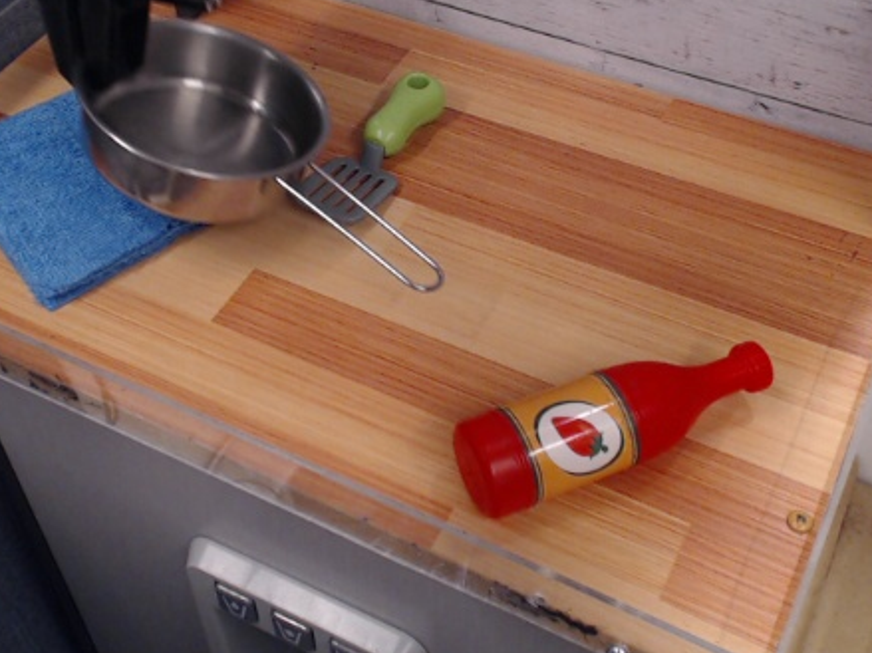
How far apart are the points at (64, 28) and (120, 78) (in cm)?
2.8
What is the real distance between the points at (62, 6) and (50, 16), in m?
0.007
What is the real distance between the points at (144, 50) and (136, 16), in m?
0.014
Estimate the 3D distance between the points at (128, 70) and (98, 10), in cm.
3.5
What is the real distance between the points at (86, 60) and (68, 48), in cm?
1.3
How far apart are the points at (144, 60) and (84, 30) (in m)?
0.025
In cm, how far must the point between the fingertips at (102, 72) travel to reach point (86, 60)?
0.8
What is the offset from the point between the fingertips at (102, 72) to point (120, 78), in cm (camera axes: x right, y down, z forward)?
0.8, 0.3, -0.6
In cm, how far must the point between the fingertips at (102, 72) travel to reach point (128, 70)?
1.1
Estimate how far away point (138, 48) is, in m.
0.478
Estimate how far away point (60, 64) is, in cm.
46.8
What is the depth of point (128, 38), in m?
0.473
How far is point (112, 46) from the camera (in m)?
0.455
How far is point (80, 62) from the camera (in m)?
0.474
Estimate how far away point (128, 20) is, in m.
0.470
